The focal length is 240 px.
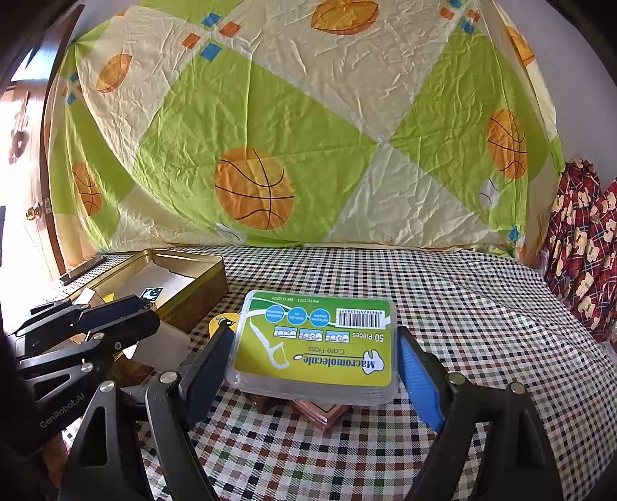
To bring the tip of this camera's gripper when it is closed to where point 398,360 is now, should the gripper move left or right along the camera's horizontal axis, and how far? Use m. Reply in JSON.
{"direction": "right", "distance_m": 0.038}

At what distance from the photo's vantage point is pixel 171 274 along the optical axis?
0.362m

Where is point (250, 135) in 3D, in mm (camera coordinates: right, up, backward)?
(-108, 231, -367)

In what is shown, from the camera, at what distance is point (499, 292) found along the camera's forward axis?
0.981 ft

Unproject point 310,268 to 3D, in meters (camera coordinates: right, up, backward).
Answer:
(-0.002, -0.006, -0.395)

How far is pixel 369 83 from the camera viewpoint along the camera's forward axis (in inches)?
12.59

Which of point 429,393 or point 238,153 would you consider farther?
point 238,153

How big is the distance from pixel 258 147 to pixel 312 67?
183 millimetres

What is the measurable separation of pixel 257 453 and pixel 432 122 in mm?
522

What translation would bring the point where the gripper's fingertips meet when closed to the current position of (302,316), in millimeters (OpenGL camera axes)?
(-5, 12, 20)

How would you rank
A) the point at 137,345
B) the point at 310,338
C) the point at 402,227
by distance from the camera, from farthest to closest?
the point at 402,227, the point at 137,345, the point at 310,338

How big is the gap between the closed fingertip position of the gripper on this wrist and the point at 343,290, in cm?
21.0

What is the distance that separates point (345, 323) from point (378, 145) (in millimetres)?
368

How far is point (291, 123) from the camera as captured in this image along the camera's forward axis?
1.175 ft

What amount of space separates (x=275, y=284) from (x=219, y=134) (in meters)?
0.294

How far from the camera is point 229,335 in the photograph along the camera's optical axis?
103mm

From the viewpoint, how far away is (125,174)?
1.349 ft

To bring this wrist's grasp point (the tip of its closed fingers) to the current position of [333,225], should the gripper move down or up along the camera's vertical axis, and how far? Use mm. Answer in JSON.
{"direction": "up", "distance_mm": 110}

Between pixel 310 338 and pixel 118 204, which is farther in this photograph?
pixel 118 204

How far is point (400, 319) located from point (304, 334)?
19.9 cm

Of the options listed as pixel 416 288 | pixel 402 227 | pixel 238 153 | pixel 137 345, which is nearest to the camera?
pixel 137 345

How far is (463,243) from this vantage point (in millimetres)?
425

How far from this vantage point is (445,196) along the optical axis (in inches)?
15.46

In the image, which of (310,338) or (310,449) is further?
(310,449)

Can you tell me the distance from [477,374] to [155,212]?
0.639 metres

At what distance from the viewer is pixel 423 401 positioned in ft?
0.230

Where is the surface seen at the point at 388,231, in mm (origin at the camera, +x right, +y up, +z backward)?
(147, 65, -435)
